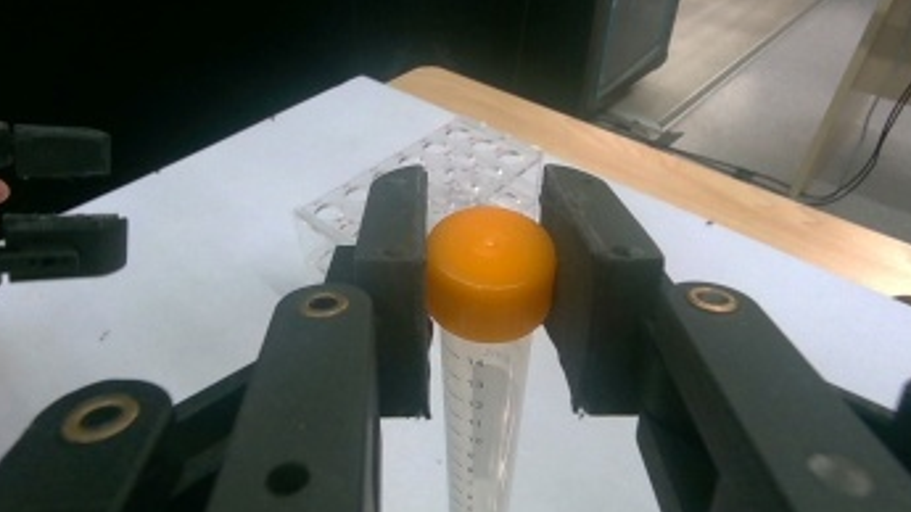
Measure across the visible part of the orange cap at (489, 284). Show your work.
True size ≈ 2.2 cm
Edge pixels: (489, 207), (489, 341)
Apparent size = 341 − 207 = 134 px
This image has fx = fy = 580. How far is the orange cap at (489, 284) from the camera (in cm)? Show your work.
Distance = focal length × true size / apparent size = 580 × 2.2 / 134 = 9.5 cm
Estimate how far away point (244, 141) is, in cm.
55.2
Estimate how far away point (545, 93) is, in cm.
163.0
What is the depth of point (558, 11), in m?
1.475
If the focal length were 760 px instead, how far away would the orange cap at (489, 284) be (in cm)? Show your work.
Distance = focal length × true size / apparent size = 760 × 2.2 / 134 = 12.5 cm
